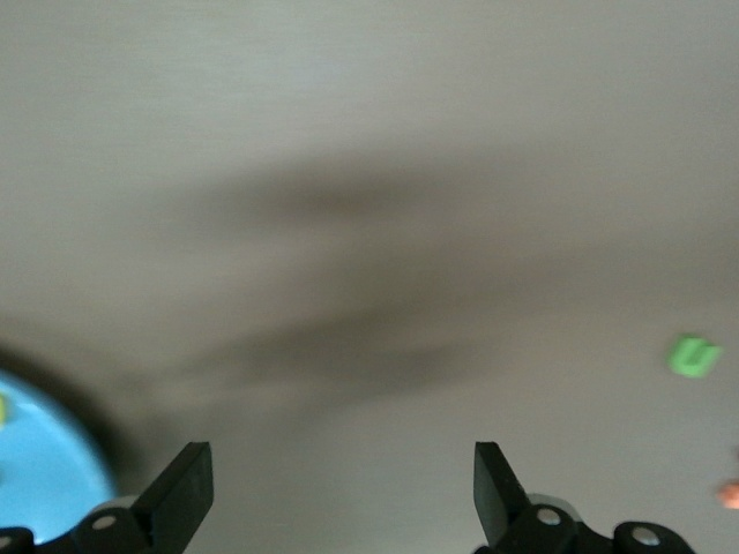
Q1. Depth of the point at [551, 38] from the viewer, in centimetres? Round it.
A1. 21 cm.

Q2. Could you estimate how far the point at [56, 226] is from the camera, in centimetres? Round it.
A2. 21 cm.

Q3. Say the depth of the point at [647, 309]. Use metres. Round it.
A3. 0.26 m.

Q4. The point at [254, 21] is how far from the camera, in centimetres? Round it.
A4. 19 cm.

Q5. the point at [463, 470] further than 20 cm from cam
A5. Yes.

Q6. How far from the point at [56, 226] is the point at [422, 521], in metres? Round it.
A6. 0.27 m.

